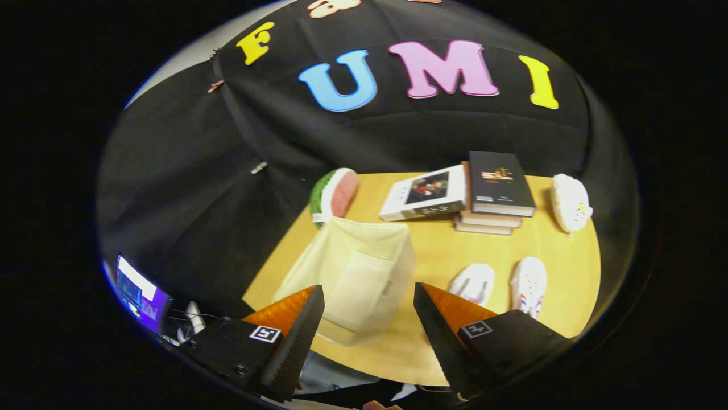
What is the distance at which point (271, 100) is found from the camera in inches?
26.34

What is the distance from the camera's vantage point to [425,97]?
54.6 centimetres

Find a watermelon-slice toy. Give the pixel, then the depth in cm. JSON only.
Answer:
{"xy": [335, 195], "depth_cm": 64.2}

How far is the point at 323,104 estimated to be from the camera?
2.206 ft

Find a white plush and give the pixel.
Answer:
(570,203)

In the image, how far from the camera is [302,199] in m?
1.144

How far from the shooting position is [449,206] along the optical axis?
1.445ft

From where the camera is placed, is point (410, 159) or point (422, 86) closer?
point (422, 86)

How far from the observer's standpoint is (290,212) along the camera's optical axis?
1155mm

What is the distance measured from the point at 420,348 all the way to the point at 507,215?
0.404 m

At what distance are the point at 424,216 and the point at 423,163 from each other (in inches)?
14.24

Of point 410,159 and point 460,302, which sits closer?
point 460,302

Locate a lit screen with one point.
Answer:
[139,293]

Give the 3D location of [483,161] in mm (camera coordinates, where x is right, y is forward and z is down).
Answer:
(362, 486, -183)

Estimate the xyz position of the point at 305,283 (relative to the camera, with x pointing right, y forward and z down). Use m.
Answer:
(-0.150, 0.401, 0.195)

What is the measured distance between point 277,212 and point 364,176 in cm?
63.0

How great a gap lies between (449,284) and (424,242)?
15.4 centimetres

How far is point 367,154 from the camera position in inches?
32.82

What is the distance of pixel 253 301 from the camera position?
56.7cm

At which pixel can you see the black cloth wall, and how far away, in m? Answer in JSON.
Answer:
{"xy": [227, 200], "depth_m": 0.826}

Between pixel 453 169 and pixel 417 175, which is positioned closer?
pixel 453 169
